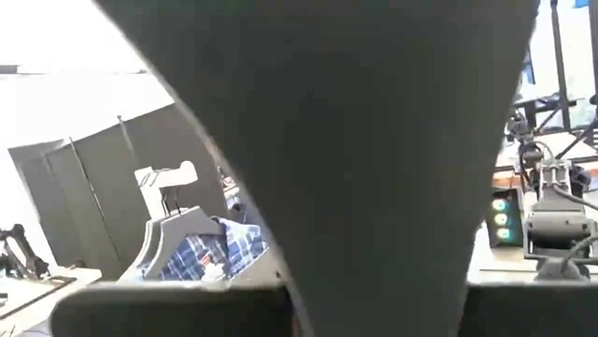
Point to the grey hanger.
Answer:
[355,140]

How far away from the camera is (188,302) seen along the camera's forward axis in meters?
0.035

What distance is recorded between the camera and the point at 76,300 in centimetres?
3.5

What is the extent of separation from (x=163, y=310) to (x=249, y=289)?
1.1 centimetres

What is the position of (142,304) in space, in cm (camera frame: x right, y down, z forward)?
(-1.8, 1.5, 3.5)

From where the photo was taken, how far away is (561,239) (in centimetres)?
41.9

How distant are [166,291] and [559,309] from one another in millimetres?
46

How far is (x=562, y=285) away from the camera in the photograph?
3.5 centimetres

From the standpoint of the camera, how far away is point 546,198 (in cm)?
47.2

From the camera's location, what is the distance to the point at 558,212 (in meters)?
0.428

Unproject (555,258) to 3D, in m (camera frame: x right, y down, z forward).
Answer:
(0.332, 0.115, 0.391)

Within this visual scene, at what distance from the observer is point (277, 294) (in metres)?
0.035

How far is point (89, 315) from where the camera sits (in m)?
0.035
